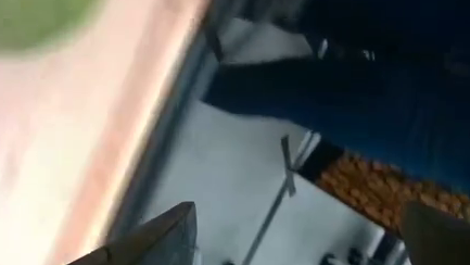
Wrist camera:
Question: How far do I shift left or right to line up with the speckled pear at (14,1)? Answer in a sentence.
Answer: Seen from the wrist camera, the speckled pear at (14,1) is offset from the fingertips by 102 millimeters left.

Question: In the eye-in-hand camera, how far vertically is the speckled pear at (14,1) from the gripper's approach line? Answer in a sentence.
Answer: In the tool frame, the speckled pear at (14,1)'s up/down displacement from the approach line is 65 millimeters up.

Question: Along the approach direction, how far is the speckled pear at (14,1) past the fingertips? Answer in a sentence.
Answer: In the gripper's forward direction, the gap from the tips to the speckled pear at (14,1) measures 42 millimeters.

